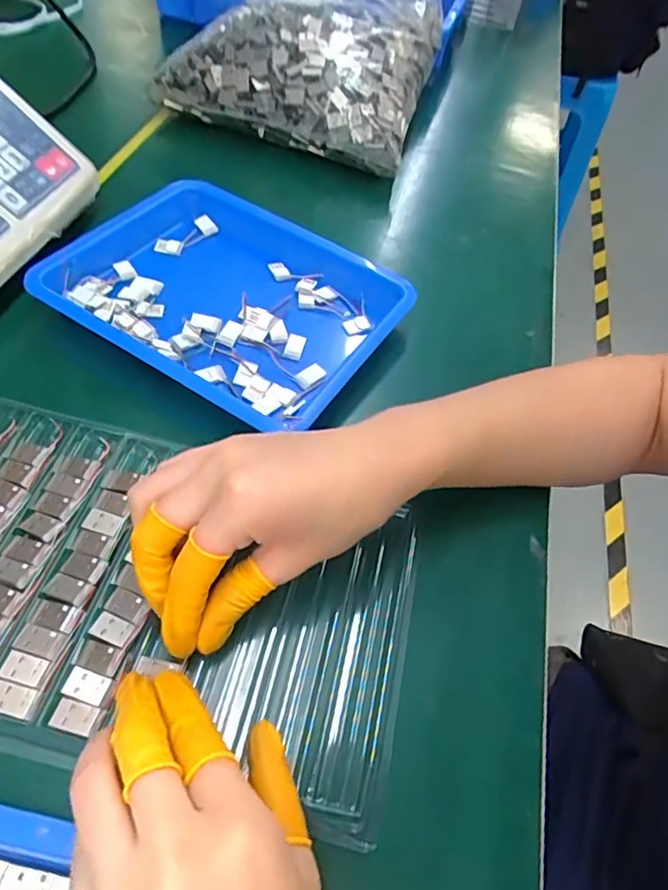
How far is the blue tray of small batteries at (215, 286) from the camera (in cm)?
37.6
